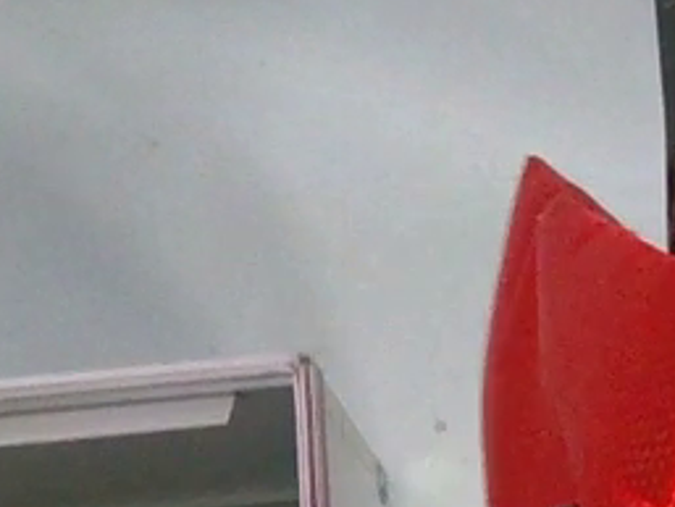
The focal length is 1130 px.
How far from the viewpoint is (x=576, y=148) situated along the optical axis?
1.422 feet

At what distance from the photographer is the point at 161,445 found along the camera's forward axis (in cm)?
31.8

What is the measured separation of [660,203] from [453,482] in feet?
0.430

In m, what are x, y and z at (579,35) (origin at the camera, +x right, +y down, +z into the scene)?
(0.096, -0.087, 0.454)

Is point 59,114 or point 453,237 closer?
point 453,237

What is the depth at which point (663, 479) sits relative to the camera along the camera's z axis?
0.359 feet

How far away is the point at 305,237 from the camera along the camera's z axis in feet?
1.438

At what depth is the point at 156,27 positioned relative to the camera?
489mm

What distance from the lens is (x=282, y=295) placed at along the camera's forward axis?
1.410ft

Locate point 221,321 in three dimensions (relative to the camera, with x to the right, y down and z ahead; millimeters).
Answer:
(-39, 25, 430)

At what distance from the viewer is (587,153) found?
1.415ft

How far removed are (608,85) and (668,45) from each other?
0.255 meters

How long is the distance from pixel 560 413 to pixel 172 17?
1.239ft

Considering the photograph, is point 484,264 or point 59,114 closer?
point 484,264

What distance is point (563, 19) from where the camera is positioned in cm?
45.9

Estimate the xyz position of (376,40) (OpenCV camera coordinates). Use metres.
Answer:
(0.018, -0.083, 0.469)

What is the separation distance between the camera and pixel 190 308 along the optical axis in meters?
0.435

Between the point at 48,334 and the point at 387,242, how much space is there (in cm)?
12.5

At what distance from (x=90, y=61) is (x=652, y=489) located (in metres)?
0.409

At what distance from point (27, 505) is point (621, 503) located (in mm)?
312

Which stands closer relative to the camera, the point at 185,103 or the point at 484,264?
the point at 484,264
